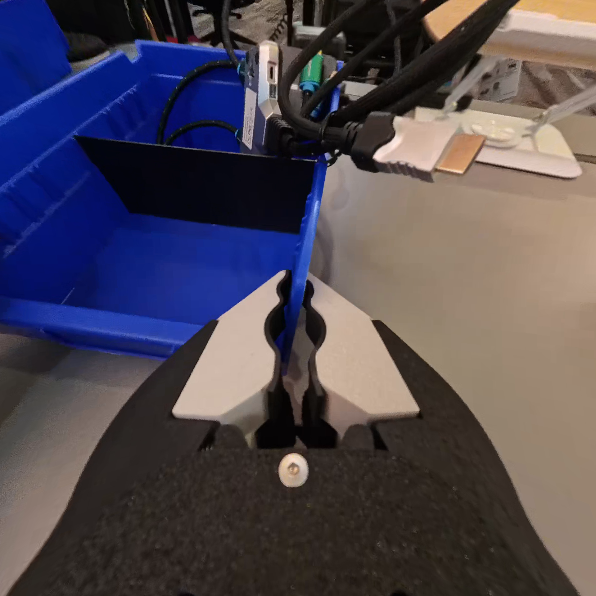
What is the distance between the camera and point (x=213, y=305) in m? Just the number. 0.206
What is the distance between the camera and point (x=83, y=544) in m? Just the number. 0.041
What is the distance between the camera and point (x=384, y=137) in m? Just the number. 0.107
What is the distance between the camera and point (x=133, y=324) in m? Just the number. 0.135
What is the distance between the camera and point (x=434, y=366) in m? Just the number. 0.191
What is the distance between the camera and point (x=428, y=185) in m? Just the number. 0.317
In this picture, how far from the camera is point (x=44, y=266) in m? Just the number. 0.188
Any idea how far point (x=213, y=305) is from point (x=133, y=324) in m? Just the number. 0.075
